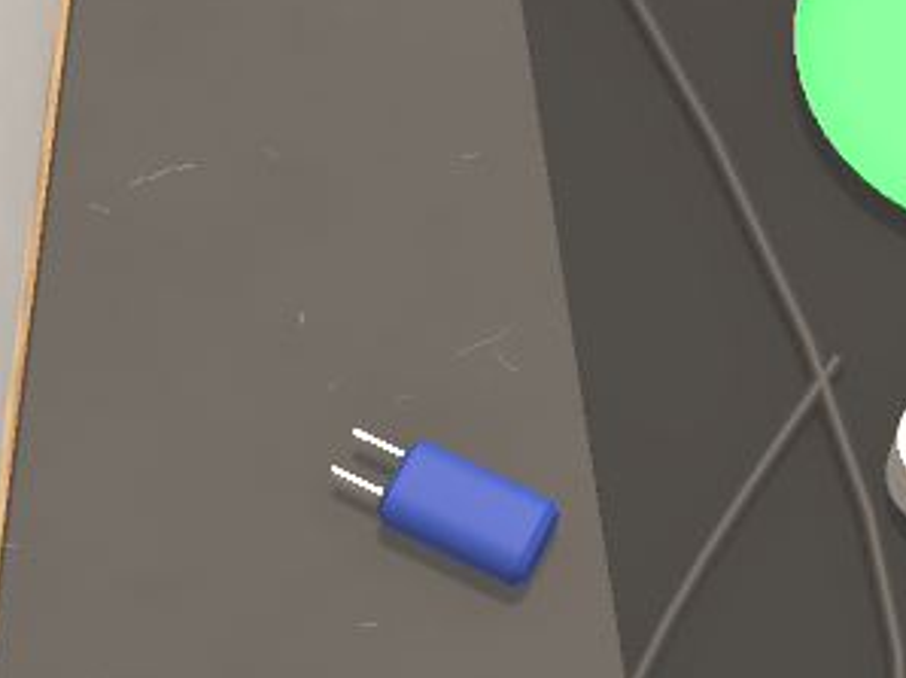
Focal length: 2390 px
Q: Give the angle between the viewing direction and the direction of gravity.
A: 25 deg
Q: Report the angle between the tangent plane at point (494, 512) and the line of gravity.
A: 90 deg
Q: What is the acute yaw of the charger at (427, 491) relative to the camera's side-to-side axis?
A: 28 deg
